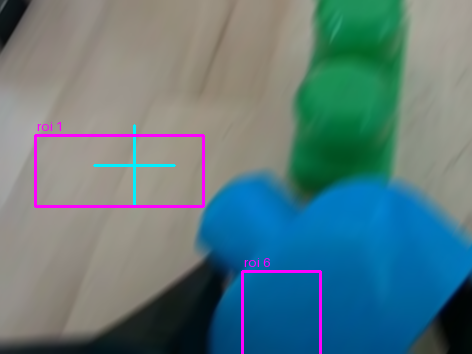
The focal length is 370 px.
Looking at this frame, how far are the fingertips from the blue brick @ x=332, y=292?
0.043 m
